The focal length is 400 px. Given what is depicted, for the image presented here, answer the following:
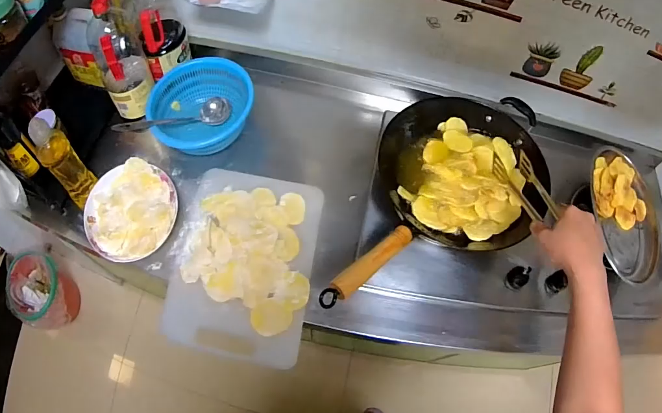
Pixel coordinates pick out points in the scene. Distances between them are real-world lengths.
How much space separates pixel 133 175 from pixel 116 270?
2.456 feet

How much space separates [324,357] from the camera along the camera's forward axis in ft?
4.61

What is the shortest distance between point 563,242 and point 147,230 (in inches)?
25.70

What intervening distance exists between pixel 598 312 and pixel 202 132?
0.74 m

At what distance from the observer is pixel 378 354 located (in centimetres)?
136.9

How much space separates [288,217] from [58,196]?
481 mm

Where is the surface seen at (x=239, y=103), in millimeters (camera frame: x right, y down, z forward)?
(-189, -202, 777)

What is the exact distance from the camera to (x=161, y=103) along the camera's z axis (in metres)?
0.75

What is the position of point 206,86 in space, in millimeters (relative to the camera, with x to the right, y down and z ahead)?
(-263, -238, 773)

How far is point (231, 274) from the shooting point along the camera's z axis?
0.66 m

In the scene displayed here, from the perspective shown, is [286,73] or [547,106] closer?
[547,106]

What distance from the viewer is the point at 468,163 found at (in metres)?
0.69

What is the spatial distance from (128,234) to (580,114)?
99.7cm

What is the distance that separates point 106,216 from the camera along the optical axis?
2.223ft

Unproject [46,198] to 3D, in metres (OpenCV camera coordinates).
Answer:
(-0.579, 0.011, 0.659)

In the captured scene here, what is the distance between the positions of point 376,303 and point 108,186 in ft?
1.81

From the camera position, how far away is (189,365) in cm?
126.0

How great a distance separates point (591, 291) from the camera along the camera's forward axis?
0.38 metres

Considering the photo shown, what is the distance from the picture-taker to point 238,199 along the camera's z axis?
2.343 ft
